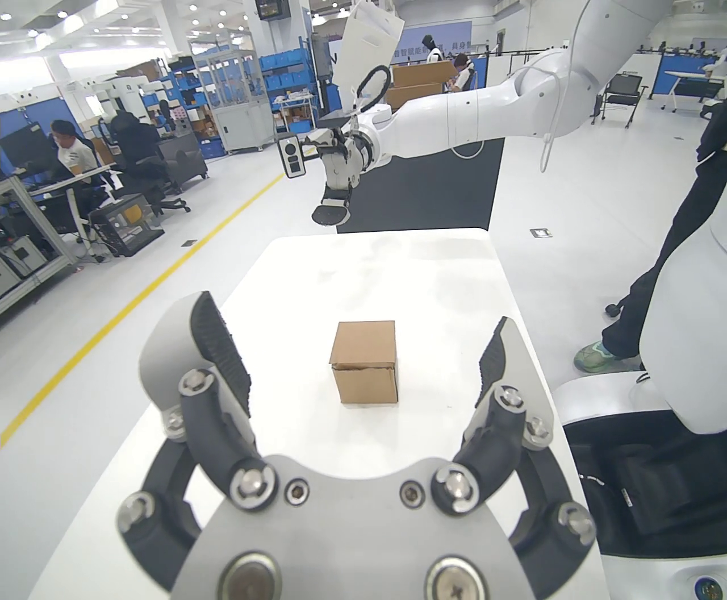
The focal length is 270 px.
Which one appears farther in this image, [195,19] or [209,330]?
[195,19]

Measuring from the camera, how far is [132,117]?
2.97 m

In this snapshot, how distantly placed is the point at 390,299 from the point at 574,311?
4.294 feet

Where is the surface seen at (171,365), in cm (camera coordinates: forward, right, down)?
(8.2, -5.7, 1.9)

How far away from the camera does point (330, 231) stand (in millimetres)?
2337

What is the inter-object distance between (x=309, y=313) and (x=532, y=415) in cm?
48.4

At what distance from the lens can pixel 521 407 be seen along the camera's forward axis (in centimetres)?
7.7

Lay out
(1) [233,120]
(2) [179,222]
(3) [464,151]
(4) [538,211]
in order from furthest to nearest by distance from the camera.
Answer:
(1) [233,120] > (2) [179,222] > (4) [538,211] > (3) [464,151]

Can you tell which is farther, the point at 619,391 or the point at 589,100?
the point at 619,391

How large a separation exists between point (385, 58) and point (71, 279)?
306.7 cm

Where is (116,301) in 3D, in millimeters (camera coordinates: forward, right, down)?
(1900, -1742, -12)

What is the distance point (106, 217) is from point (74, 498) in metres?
2.30

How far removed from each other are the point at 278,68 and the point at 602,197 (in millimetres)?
6517

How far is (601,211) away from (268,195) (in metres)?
3.26

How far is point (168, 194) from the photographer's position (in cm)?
380.8

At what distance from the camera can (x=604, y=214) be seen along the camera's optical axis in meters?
1.98

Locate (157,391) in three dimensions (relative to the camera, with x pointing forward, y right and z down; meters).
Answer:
(0.080, -0.060, 0.027)

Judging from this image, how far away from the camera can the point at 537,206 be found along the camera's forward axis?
2208mm

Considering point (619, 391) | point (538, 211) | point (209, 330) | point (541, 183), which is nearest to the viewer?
point (209, 330)

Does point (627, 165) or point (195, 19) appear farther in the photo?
point (195, 19)

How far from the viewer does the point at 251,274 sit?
0.68 metres

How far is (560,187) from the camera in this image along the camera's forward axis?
95.22 inches

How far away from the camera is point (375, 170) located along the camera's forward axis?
117.1 centimetres
